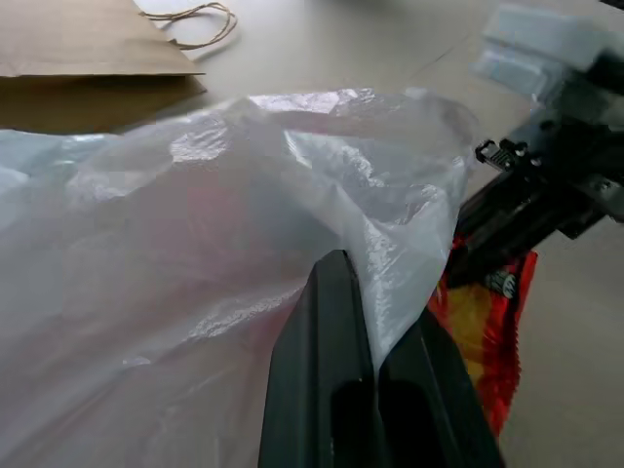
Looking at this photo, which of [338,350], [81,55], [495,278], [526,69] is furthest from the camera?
[81,55]

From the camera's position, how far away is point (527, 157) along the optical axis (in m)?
0.17

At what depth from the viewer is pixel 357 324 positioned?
0.07 m

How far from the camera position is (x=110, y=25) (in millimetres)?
391

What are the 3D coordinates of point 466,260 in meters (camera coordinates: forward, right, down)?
(0.185, 0.075, 0.012)

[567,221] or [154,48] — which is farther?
[154,48]

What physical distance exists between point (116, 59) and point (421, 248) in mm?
377

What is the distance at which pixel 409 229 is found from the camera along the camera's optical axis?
7.9 centimetres

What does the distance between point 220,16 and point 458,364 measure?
0.52 m

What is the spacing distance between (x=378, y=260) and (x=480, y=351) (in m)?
0.13

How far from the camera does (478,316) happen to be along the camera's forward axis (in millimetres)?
188

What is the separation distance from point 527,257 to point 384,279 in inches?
6.21

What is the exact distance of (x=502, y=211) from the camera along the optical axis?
18.1 cm

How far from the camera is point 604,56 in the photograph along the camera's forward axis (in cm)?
12.1

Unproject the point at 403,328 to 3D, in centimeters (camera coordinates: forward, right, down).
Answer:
(6.4, 1.5, 1.6)

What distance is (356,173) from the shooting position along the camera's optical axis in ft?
0.34

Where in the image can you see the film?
(196, 223)

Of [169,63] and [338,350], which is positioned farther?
[169,63]
